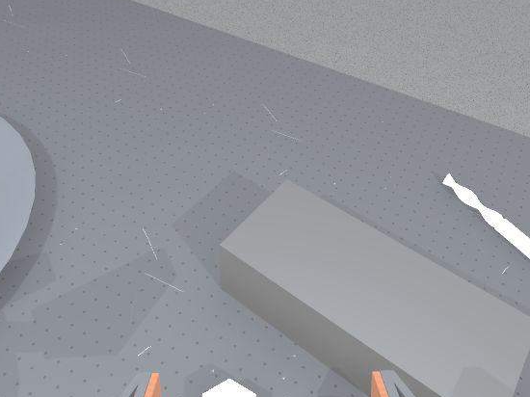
Please tell me if, in the camera image, the end effector must shift up or down to be aimed at the surface at (394, 143). Answer: Up
Identify whether the block is left or right of the gripper in the image. Answer: Right
How far away along the pointing direction is the block from the gripper fingertips? Roughly is fine. Answer: Around 89 mm
How much more forward travel do the fingers need to be level with the surface at (394, 143)? Roughly is fine. Answer: Around 259 mm
